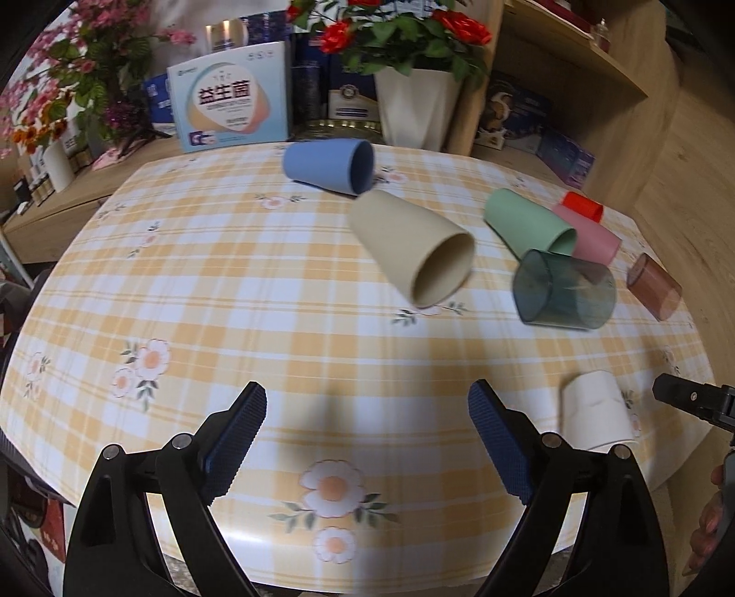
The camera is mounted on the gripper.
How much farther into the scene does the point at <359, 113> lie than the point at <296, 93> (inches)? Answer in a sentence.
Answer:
Behind the point at <296, 93>, at a greater camera distance, sits the point at <359, 113>, by 3.9 inches.
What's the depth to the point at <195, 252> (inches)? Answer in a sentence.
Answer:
The z-distance from the camera to the point at <195, 252> is 10.0 inches.
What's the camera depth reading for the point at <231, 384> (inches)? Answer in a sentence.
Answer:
Relative to the camera, the point at <231, 384> sits at a depth of 7.0 inches.
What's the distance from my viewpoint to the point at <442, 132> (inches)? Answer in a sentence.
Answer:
The distance from the camera to the point at <442, 132> is 18.0 inches.
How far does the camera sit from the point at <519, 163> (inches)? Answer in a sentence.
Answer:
The depth of the point at <519, 163> is 23.0 inches.
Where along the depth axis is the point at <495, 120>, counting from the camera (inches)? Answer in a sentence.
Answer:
The distance from the camera to the point at <495, 120> is 21.8 inches.
